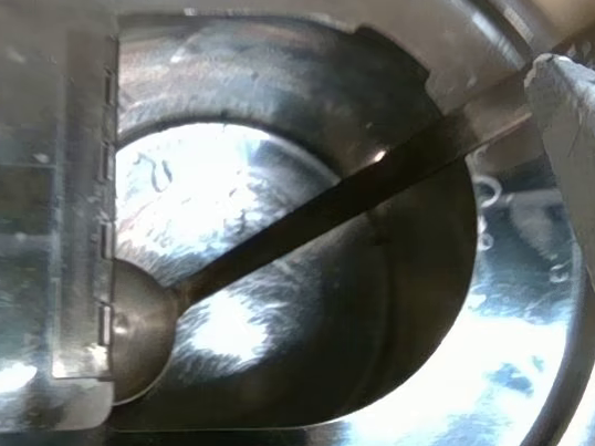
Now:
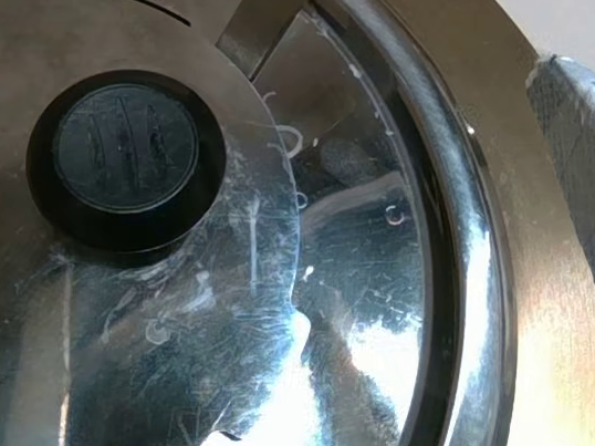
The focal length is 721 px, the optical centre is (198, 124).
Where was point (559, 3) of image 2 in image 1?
out of view
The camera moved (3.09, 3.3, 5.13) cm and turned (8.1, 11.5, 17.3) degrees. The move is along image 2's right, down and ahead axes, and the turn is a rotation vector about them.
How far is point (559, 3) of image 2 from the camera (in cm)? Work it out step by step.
Same point in image 1: out of view, so can't triangulate
Depth ≈ 22.6 cm
